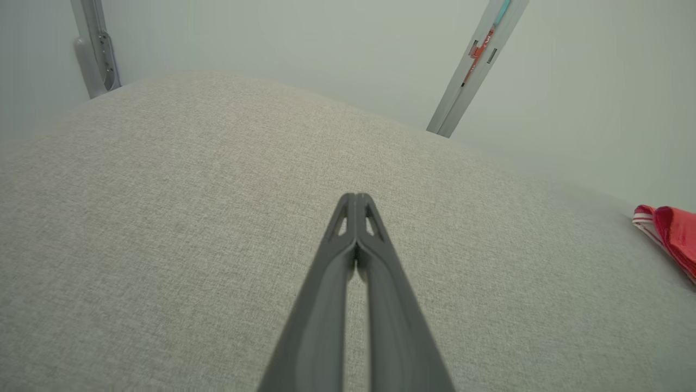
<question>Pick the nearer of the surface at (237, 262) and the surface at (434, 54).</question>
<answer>The surface at (237, 262).</answer>
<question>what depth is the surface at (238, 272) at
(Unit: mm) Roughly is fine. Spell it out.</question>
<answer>One hundred eighty millimetres.</answer>
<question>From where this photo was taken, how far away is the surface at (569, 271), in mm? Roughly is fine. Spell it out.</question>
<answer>Two hundred sixty-one millimetres.</answer>
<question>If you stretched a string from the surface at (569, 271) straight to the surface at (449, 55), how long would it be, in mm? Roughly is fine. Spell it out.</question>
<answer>Five hundred sixty-eight millimetres.</answer>
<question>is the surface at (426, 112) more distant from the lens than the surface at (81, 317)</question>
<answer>Yes.</answer>
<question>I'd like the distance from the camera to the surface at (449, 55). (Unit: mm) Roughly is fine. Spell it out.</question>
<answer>Six hundred fifty-two millimetres.</answer>
